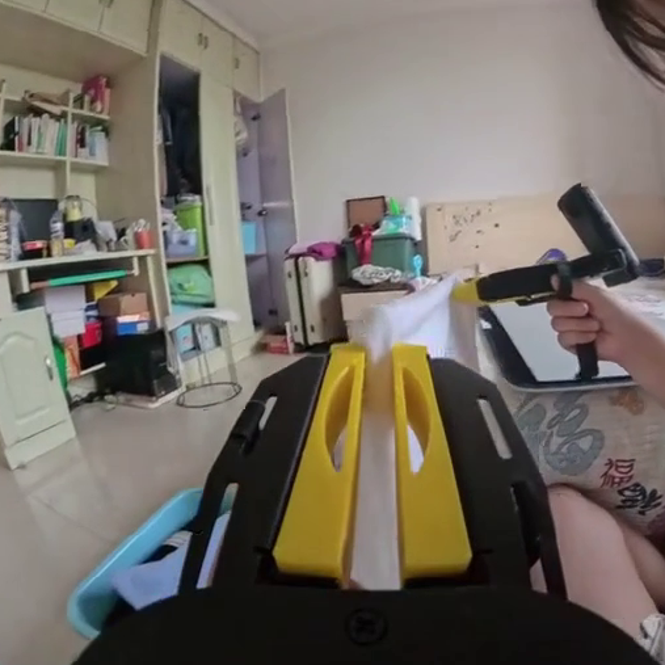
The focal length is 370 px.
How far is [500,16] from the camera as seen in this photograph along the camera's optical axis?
7.538 ft

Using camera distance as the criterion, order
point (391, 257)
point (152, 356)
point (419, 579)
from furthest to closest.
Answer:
point (391, 257), point (152, 356), point (419, 579)

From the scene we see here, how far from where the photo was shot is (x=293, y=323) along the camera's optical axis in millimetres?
3078

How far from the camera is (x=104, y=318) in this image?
2221 millimetres

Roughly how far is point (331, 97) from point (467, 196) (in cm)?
152.5

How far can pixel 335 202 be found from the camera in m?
3.123

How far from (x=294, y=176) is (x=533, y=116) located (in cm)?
214.6

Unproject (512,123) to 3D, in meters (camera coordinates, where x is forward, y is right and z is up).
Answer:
(2.516, 1.427, 1.731)

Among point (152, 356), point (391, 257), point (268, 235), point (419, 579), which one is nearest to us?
point (419, 579)

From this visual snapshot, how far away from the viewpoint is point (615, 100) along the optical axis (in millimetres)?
2129

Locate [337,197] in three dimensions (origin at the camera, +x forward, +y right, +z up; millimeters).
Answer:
(3110, 29, 1176)

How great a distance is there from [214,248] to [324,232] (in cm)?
97.2

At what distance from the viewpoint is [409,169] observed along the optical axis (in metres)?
2.876

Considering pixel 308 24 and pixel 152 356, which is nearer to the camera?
pixel 152 356

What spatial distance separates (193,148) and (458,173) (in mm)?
2119

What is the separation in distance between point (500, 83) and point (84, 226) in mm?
3309

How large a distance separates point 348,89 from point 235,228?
5.229 ft

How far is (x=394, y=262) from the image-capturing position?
2.707m

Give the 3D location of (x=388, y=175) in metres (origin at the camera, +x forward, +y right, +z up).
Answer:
(2.940, 0.454, 1.333)

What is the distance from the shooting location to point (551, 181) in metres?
2.506

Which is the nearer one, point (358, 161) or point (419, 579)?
point (419, 579)

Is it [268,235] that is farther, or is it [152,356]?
[268,235]

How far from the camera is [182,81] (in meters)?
2.405
